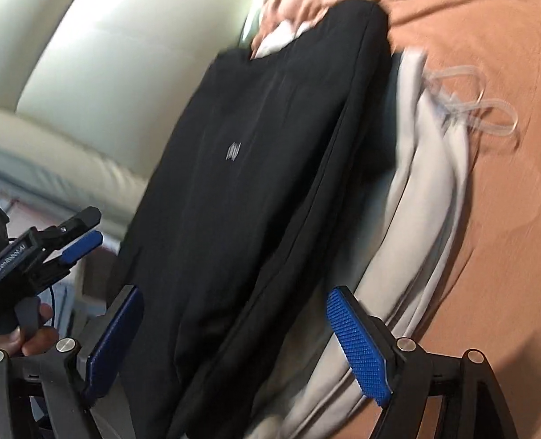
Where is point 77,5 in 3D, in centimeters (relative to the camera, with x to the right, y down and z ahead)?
(-42.6, -50.6, 38.5)

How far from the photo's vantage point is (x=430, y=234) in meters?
0.113

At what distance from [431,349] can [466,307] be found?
25 mm

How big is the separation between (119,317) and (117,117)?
21.55 inches

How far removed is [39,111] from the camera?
16.08 inches

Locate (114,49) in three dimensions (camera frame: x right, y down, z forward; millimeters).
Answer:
(-322, -369, 449)

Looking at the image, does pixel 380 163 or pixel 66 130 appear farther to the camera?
pixel 66 130

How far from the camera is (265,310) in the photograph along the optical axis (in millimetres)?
122

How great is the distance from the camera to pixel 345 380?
0.381ft

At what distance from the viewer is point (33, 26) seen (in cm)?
34.7

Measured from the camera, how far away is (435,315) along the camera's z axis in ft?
0.360

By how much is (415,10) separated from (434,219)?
0.219 m

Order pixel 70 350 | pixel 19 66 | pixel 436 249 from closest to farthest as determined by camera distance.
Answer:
pixel 70 350, pixel 436 249, pixel 19 66

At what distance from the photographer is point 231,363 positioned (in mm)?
121

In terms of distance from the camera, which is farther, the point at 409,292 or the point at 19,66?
the point at 19,66

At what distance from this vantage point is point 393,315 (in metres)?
0.117

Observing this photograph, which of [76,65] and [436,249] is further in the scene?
[76,65]

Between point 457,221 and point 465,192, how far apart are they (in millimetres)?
17

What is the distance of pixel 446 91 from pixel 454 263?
110 millimetres

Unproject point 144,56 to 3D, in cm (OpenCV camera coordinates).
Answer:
(-25.8, -35.1, 48.1)

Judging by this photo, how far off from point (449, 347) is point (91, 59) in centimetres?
69.0

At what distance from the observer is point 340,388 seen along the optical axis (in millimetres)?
117

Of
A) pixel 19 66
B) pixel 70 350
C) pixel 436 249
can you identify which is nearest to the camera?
pixel 70 350
